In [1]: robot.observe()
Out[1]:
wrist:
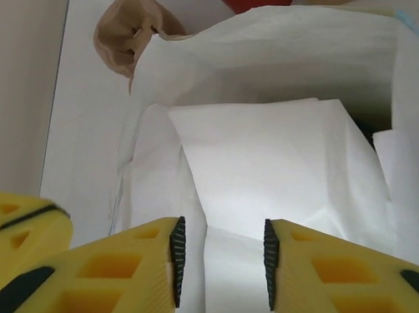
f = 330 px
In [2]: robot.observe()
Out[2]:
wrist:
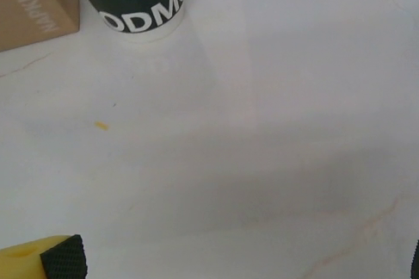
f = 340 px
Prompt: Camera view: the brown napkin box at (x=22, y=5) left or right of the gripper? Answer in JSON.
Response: {"value": "left"}

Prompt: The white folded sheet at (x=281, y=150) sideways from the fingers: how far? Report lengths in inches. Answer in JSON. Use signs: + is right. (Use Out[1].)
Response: {"right_in": 1.2}

